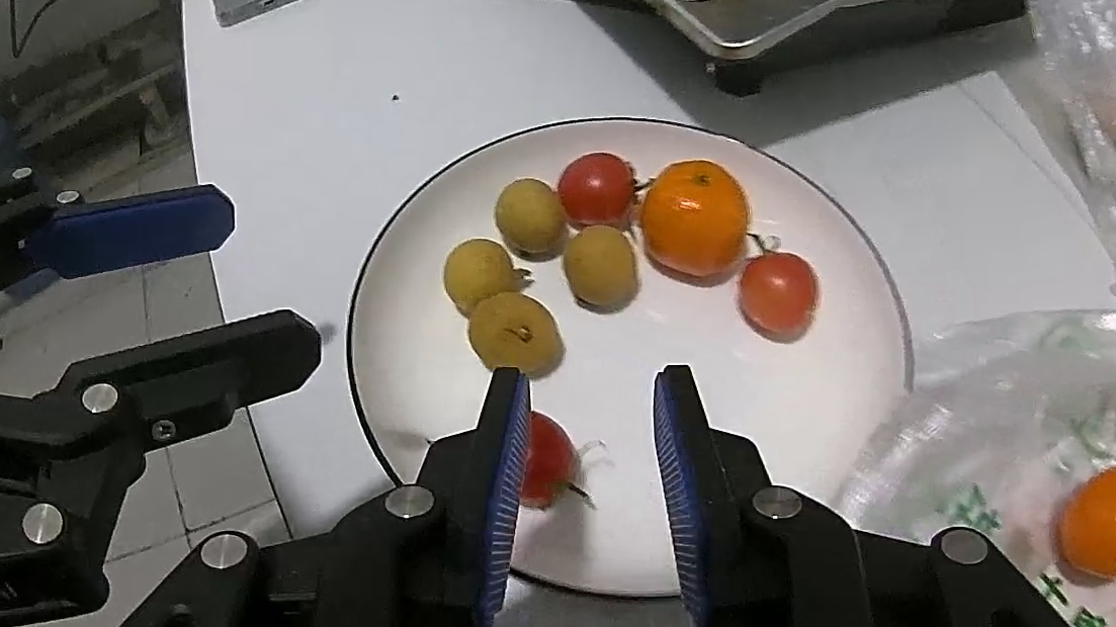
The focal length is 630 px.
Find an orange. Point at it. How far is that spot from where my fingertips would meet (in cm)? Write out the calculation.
Where the fingertips would meet: pixel (594, 392), depth ≈ 12.9 cm
Orange: pixel (697, 213), depth ≈ 20.7 cm
Ahead = object depth − fingertip depth = 20.7 − 12.9 = 7.8 cm
Right of the fingertips ≈ 3.5 cm
Down from the fingertips ≈ -3.9 cm
Straight-line distance = √(ahead² + right² + down²) = √(7.8² + 3.5² + (-3.9)²) = 9.4 cm
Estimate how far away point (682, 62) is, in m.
0.337
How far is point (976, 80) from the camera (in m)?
0.353
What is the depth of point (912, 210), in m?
0.267
